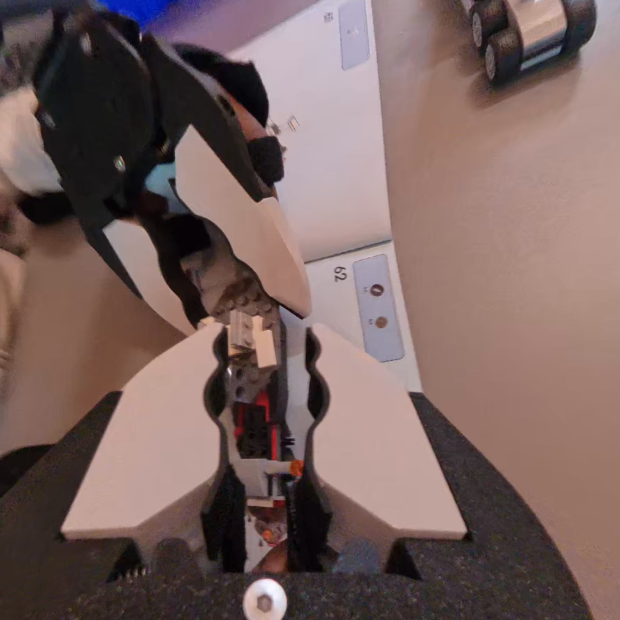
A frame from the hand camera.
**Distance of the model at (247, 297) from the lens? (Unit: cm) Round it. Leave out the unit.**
18

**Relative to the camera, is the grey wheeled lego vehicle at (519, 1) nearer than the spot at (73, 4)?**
No

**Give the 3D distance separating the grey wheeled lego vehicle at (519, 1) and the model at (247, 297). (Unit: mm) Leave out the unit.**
186

